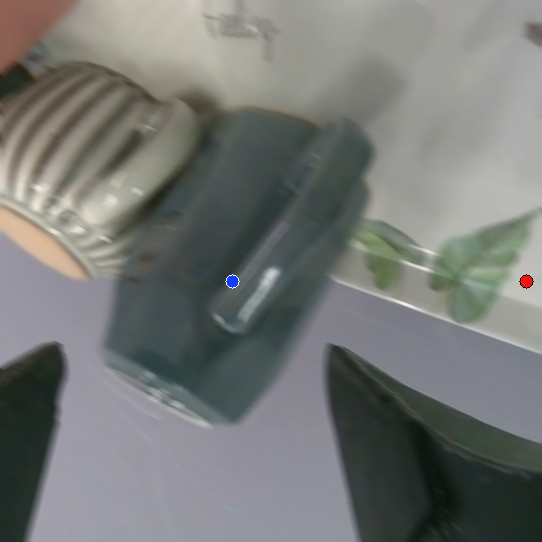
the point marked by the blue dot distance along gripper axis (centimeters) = 2.5
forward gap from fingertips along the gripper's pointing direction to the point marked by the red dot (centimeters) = 5.2
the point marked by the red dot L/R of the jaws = right
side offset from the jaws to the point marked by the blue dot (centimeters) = right: 1.2
